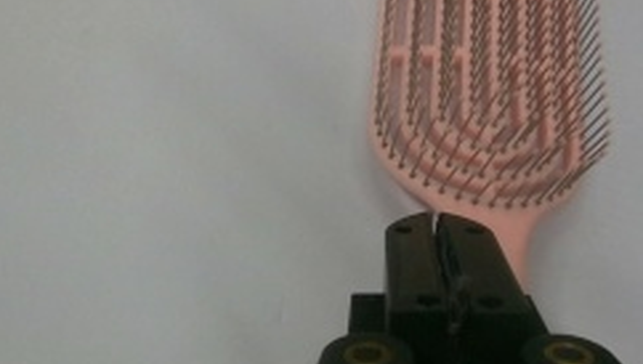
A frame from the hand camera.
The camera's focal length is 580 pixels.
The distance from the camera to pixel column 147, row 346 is 164 millimetres.
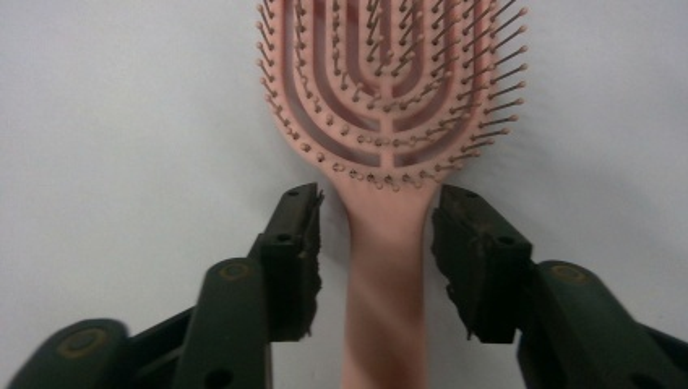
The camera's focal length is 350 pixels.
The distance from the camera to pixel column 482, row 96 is 89 millimetres.
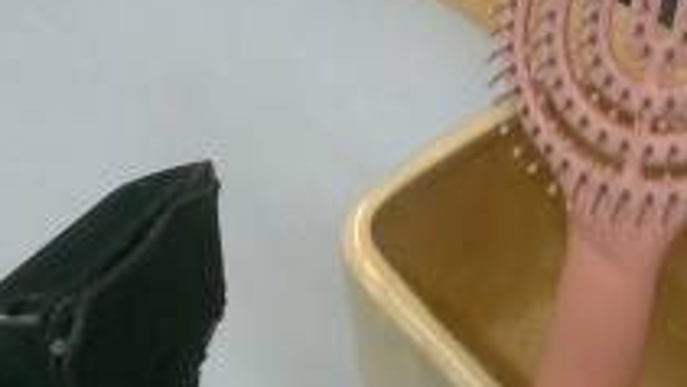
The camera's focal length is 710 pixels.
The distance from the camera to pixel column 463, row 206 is 167 millimetres.
